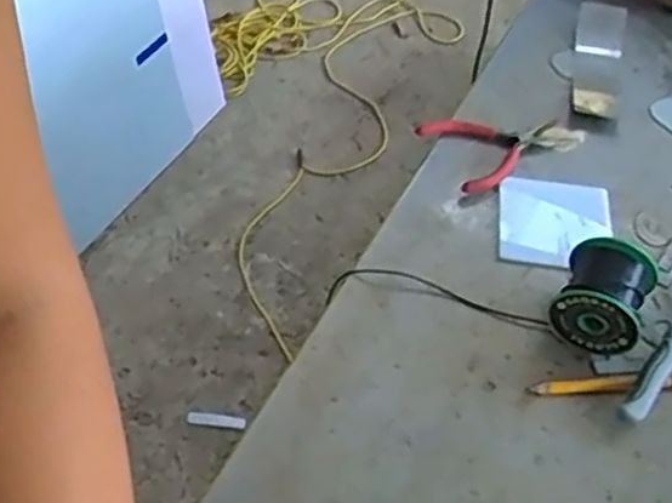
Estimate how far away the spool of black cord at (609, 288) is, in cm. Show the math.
Edge pixels: (625, 240), (582, 349)
Actual span ≈ 9.7 cm
Apparent span = sqrt((625 - 582)^2 + (349 - 240)^2) = 117 px
Focal length ≈ 840 px
Depth = focal length * actual span / apparent span = 840 * 9.7 / 117 = 69.6 cm
